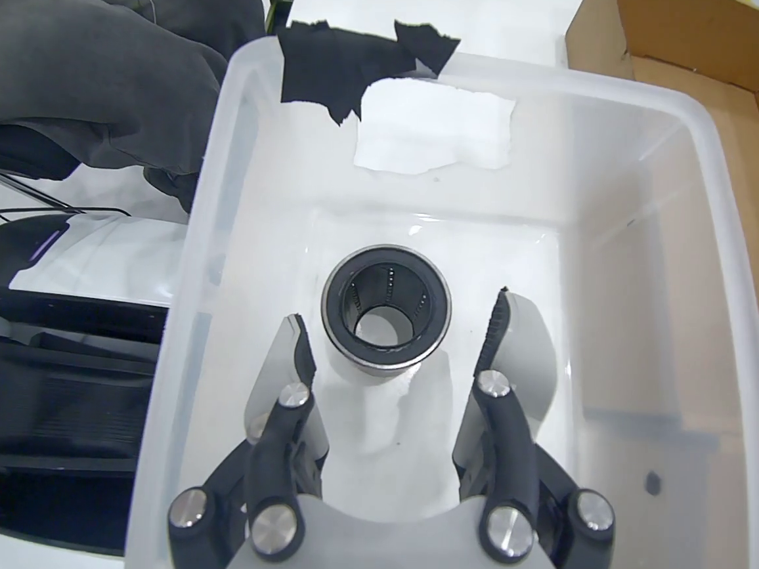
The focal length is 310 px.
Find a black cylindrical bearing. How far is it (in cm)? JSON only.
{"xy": [394, 277], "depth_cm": 14.0}
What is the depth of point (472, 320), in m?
0.199
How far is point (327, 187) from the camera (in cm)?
19.6
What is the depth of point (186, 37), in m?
0.386
